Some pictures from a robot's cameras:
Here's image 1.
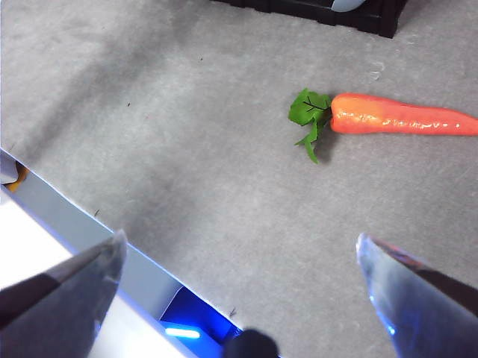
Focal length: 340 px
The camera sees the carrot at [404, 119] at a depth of 0.317 m.
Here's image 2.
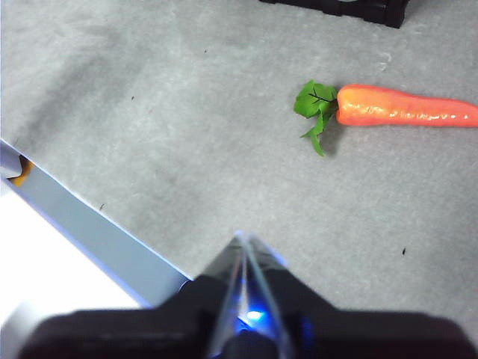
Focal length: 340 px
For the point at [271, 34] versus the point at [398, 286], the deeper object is the point at [271, 34].
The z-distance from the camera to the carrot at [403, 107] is 0.315 m.
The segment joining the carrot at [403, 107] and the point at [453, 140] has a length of 0.057 m.
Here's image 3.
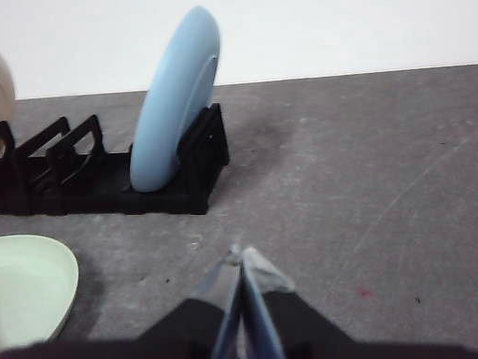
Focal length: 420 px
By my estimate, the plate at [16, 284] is 0.383 m from the camera.
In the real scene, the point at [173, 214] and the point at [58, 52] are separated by 0.570 m, point to point.
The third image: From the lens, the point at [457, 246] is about 0.334 m away.
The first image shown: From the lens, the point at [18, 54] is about 0.613 m away.
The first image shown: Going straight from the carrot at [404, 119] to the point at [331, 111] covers 0.071 m.
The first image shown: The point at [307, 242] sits 0.332 m from the camera.
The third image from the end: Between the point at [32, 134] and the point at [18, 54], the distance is 0.202 m.
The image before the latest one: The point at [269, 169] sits 0.371 m from the camera.
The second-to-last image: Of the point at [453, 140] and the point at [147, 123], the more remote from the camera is the point at [147, 123].
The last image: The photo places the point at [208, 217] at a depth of 0.426 m.
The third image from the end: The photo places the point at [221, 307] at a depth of 0.337 m.
